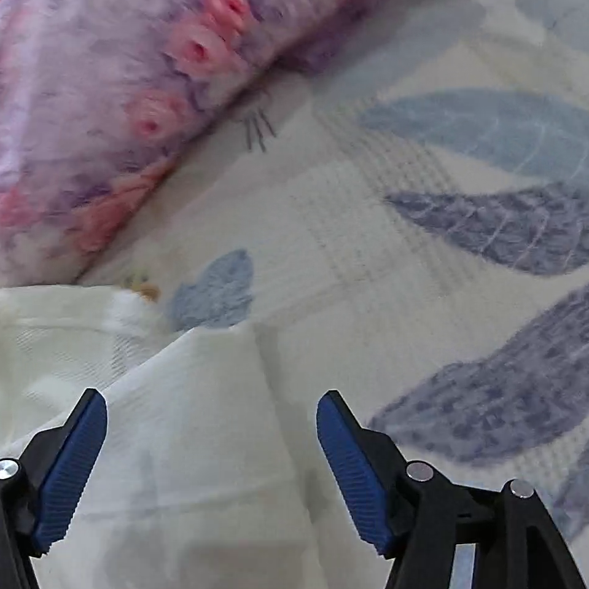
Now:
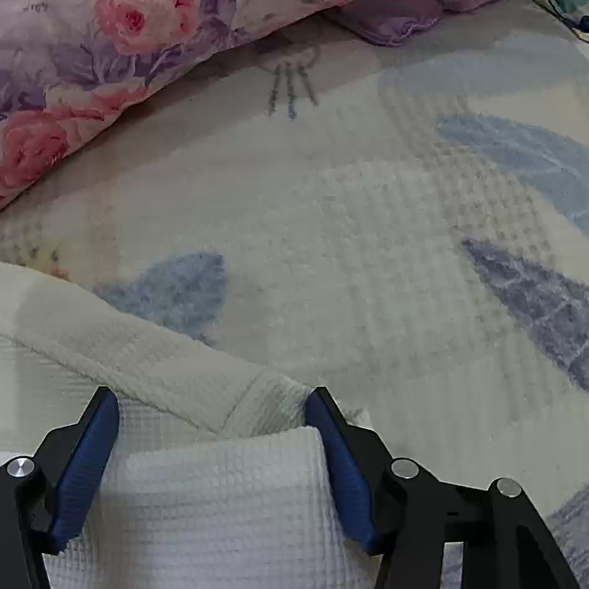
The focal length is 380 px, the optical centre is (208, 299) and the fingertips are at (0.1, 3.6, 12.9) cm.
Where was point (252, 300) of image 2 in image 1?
[268, 268]
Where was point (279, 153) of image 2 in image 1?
[260, 176]
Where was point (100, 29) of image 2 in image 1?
[134, 137]
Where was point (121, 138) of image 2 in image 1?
[162, 193]
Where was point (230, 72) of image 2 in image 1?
[216, 129]
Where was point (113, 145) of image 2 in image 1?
[159, 200]
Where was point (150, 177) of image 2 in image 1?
[190, 214]
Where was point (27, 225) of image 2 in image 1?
[120, 264]
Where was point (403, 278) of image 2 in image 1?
[350, 231]
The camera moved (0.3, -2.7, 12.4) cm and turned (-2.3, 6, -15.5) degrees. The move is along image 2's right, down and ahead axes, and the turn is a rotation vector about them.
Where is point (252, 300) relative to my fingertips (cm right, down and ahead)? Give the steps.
Match in image 1: (268, 268)
Lens distortion: small
With the camera's turn undone = (268, 268) rotated by (2.3, -6, 15.5) degrees = (236, 265)
Shift in y = 265 - 300 = -35 px
Pixels from centre = 265 - 299 = -34 px
Depth = (focal length * move down - pixels from centre * move ahead) / shift = (380 * (-2.7) - (-34) * 12.4) / (-35) = (-1026 - (-421.6)) / (-35) = -604.4 / (-35) = 17.3 cm
Right of the camera = (x - centre x) * depth / focal length = (252 - 208) * 17.3 / 380 = 2.0 cm
Down from the camera = (y - centre y) * depth / focal length = (300 - 299) * 17.3 / 380 = 0.0 cm
From the fingertips = (right, down, depth) - fingertips = (2.0, 0.0, 17.3) - (0.1, 3.6, 12.9) = (1.9, -3.6, 4.4) cm
Between the fingers? no
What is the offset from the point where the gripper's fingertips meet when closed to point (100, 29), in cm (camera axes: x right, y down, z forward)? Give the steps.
Match in image 1: (134, 137)
Lens distortion: too large to triangulate
Depth by eye ≈ 17.0 cm
Right of the camera ≈ -6.2 cm
Down from the camera ≈ -15.4 cm
From the fingertips = (right, down, depth) - fingertips = (-6.2, -15.4, 17.0) - (0.1, 3.6, 12.9) = (-6.3, -19.0, 4.1) cm
Between the fingers? no
